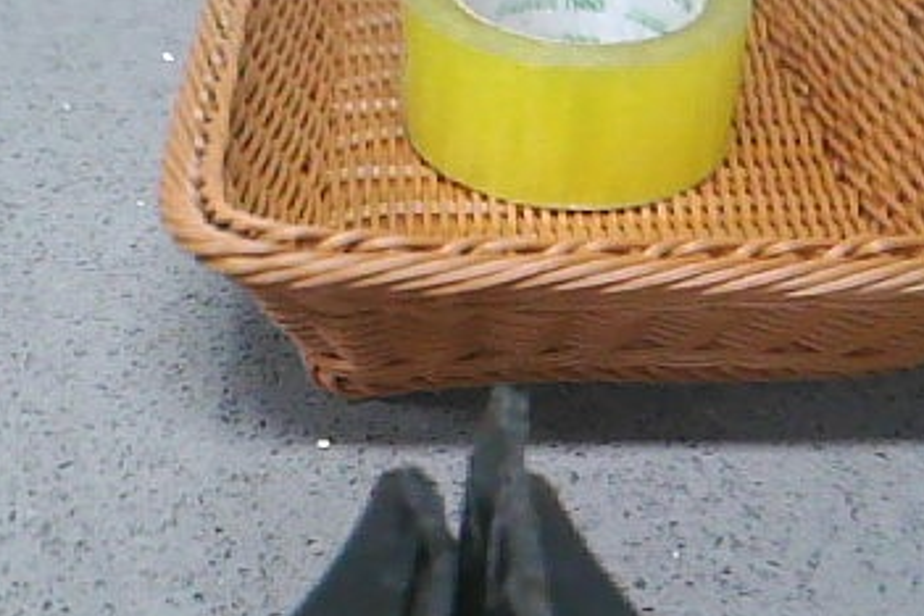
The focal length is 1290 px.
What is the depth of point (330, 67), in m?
0.471
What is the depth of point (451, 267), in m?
0.283
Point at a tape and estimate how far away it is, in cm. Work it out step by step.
Location: (569, 46)
Edges: (407, 47), (737, 80)
Apparent size = √((737 − 407)² + (80 − 47)²) = 332 px
Physical size ≈ 10.2 cm
Depth = focal length × physical size ÷ apparent size = 1290 × 10.2 ÷ 332 = 39.6 cm
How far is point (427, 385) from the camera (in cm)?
34.2
